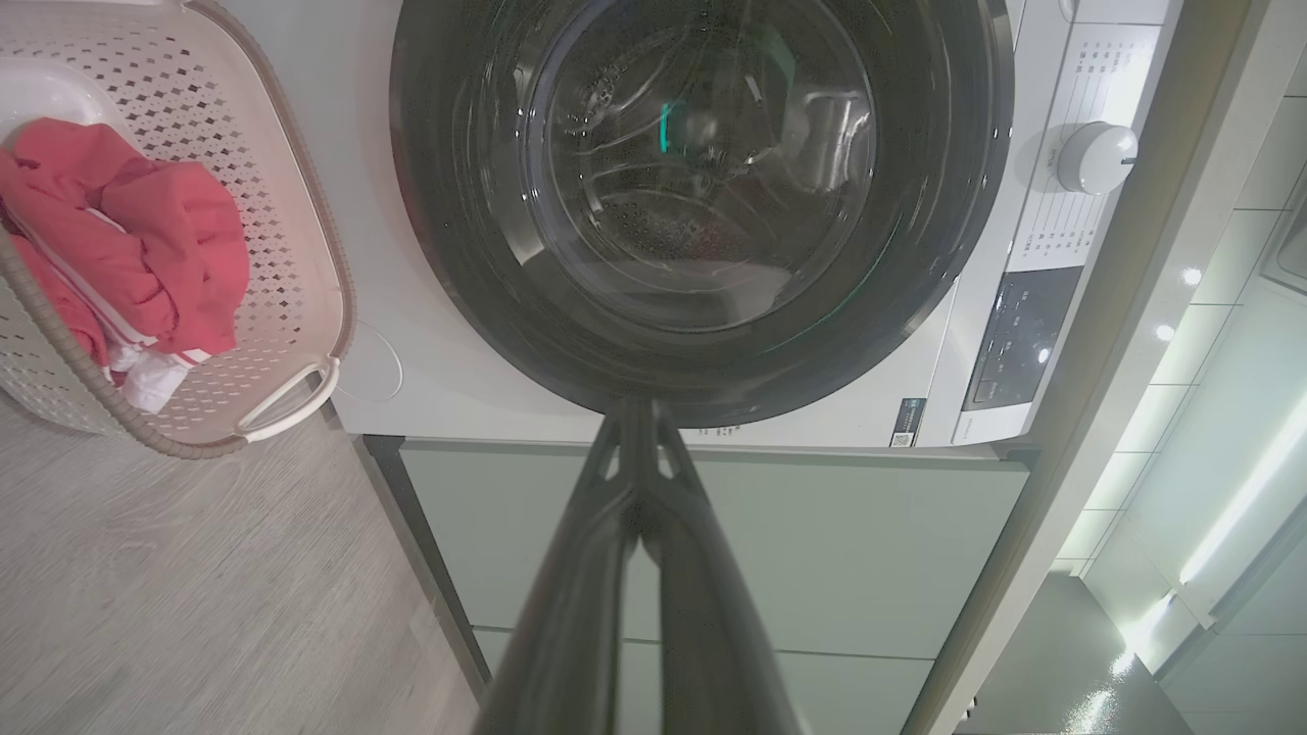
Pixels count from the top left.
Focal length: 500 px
please estimate depth for the door
Round it. about 48 centimetres
Estimate the white dial's real width, not how big it looks in the image. Round it. about 6 centimetres
Guess how far the clothes is from the lens. Round it. about 32 centimetres
Camera-to-white dial range? Round it. about 39 centimetres
